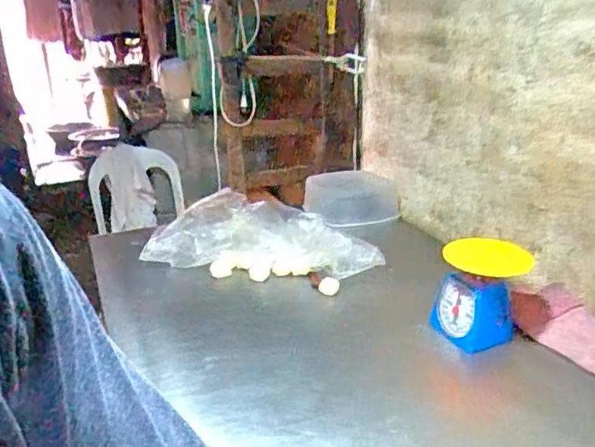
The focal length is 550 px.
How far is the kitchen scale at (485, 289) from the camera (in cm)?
103.9
